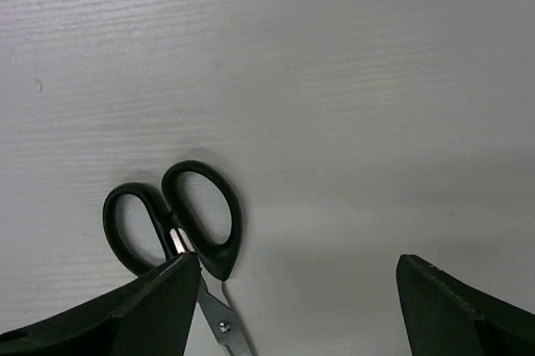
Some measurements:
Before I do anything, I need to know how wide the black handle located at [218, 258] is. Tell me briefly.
Probably around 2.9 cm.
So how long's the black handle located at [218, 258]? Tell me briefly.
I'd say 5.2 cm.
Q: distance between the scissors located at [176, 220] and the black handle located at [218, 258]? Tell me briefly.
The distance is about 2.7 cm.
